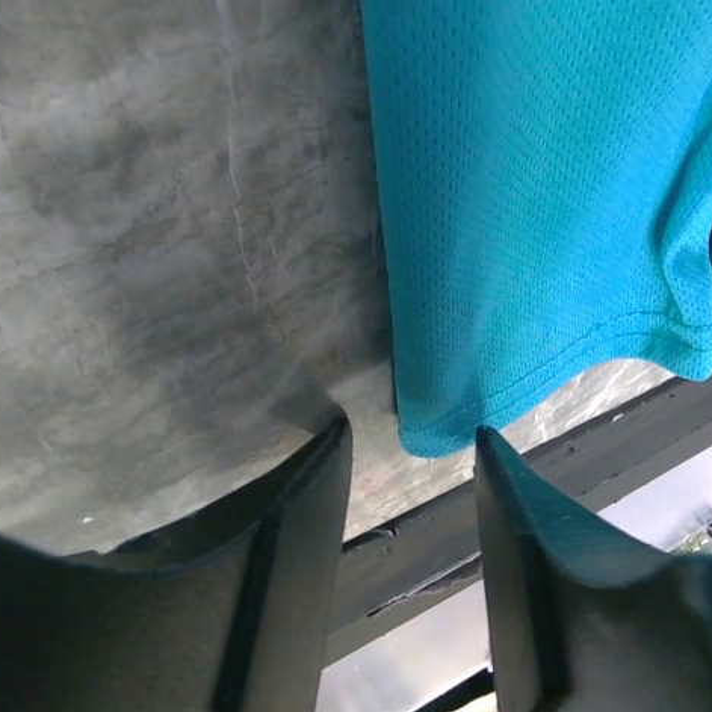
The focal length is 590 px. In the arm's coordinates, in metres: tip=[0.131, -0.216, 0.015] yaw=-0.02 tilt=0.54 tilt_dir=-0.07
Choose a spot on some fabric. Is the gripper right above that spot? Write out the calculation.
Fabric: at (566, 142)
Going straight down, the gripper lands at: (410, 435)
Error right in the picture: about 0.033 m
Error up in the picture: about 0.072 m
Picture right, in the arm's axes = (cos(yaw), sin(yaw)) = (cos(-0.02), sin(-0.02)) = (1.000, -0.020)
Picture up, in the arm's axes = (-sin(yaw), cos(yaw)) = (0.020, 1.000)
Move = error right * picture right + error up * picture up = 0.033 * (1.000, -0.020) + 0.072 * (0.020, 1.000) = (0.034, 0.071) m
New position = tip + move = (0.131, -0.216) + (0.034, 0.071) = (0.165, -0.145) m
Length of the move = sqrt(0.034^2 + 0.071^2) = 0.079 m
Lined up (within 0.02 m)? 0.079 >= 0.02, so no
